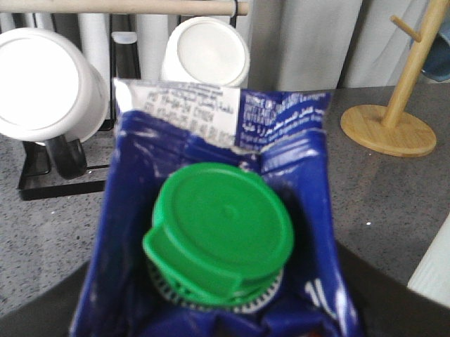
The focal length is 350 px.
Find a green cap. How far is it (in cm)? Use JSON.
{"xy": [219, 240], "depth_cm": 7.3}
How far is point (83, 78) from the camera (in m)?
0.27
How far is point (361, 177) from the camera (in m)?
0.42
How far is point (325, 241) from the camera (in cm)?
7.8
